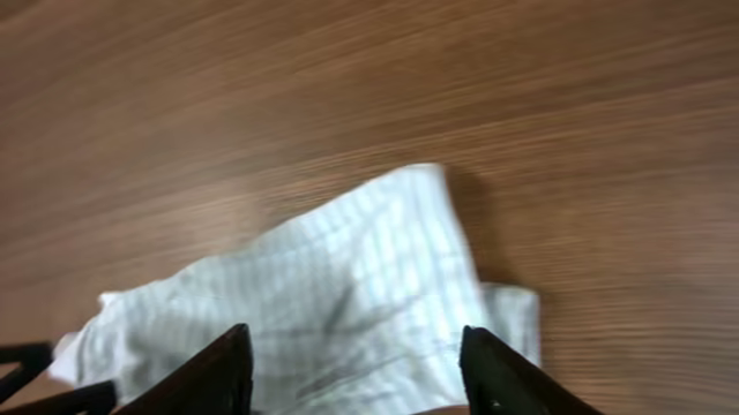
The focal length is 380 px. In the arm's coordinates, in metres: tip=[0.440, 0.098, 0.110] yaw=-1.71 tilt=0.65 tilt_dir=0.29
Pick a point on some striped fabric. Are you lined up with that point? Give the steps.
Striped fabric: at (352, 292)
Going straight down, the gripper lands at: (428, 304)
Error right in the image ≈ -0.046 m
Error up in the image ≈ 0.004 m
Image right, in the arm's axes = (cos(yaw), sin(yaw)) = (cos(-1.71), sin(-1.71)) = (-0.139, -0.990)
Image up, in the arm's axes = (-sin(yaw), cos(yaw)) = (0.990, -0.139)
Move = error right · image right + error up · image up = -0.046 · (-0.139, -0.990) + 0.004 · (0.990, -0.139) = (0.010, 0.045) m
New position = tip + move = (0.440, 0.098) + (0.010, 0.045) = (0.450, 0.143) m
Length of the move = √(0.010² + 0.045²) = 0.046 m
Lined up (within 0.02 m)? 0.046 ≥ 0.02, so no
